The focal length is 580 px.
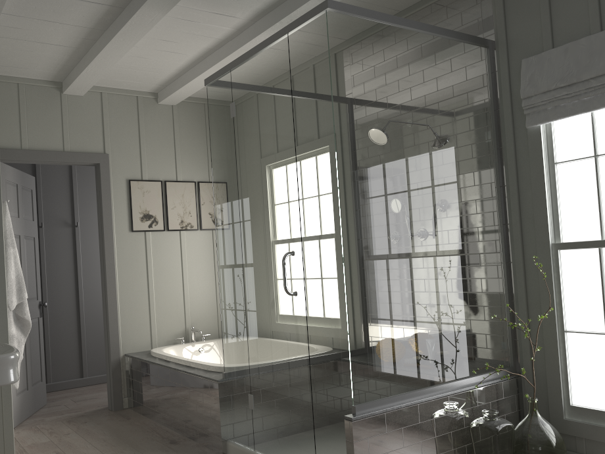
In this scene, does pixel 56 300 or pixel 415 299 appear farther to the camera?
pixel 56 300

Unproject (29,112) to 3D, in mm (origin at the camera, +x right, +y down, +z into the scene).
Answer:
(-2208, -924, 4599)

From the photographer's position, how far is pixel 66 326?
5.85 meters

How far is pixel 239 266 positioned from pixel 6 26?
2.16 metres

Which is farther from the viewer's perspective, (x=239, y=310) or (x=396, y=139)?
(x=239, y=310)

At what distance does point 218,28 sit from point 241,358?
2212mm

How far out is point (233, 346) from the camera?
3491 millimetres

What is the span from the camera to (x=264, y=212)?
318cm

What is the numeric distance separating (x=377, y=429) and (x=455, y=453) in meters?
0.56

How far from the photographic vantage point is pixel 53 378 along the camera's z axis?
5727 mm

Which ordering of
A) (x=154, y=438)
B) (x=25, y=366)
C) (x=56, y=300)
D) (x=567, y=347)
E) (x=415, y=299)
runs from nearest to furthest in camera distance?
1. (x=415, y=299)
2. (x=567, y=347)
3. (x=154, y=438)
4. (x=25, y=366)
5. (x=56, y=300)

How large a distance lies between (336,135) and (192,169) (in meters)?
2.98

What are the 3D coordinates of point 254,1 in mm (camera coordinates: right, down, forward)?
(-295, -1390, 3625)

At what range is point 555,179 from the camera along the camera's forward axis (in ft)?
10.4

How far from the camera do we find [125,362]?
4.89 meters

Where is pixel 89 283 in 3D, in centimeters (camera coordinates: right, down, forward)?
(-226, 60, 603)

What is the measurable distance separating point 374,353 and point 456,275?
2.30 feet

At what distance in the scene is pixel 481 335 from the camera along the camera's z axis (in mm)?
3203

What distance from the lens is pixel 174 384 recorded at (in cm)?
407

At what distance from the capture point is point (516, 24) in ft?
10.9

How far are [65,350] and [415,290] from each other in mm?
4285

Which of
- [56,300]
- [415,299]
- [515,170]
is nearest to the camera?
[415,299]

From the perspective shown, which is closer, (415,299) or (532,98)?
(415,299)
